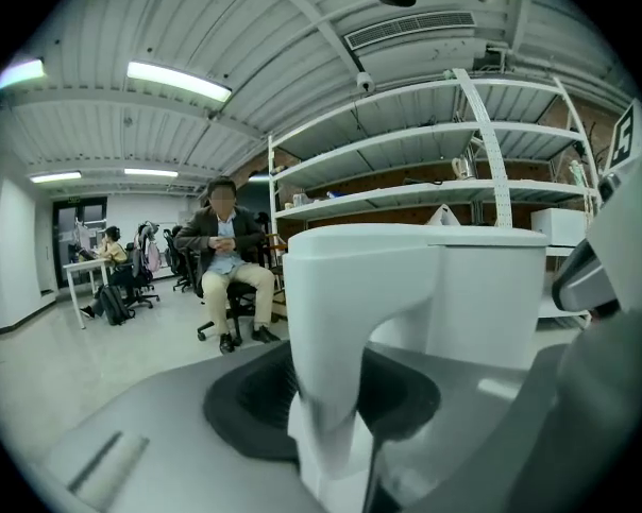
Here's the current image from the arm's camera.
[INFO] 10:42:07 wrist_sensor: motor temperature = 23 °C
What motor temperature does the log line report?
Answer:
The log line reports a motor temperature of 23 °C.
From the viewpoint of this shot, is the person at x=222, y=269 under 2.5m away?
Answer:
yes
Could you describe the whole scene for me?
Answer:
This is a wide, rounded view of a bright indoor workspace with a pale floor and a white ceiling fitted with long lights. A man in a dark jacket and light trousers sits facing the camera, while another person sits at a white table further back. Tall metal shelves stand on the right, and large white and grey machine parts fill the foreground.
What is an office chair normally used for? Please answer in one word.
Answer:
Sitting
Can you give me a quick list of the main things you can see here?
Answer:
People, office chairs, metal shelves, a white table, ceiling lights, a backpack
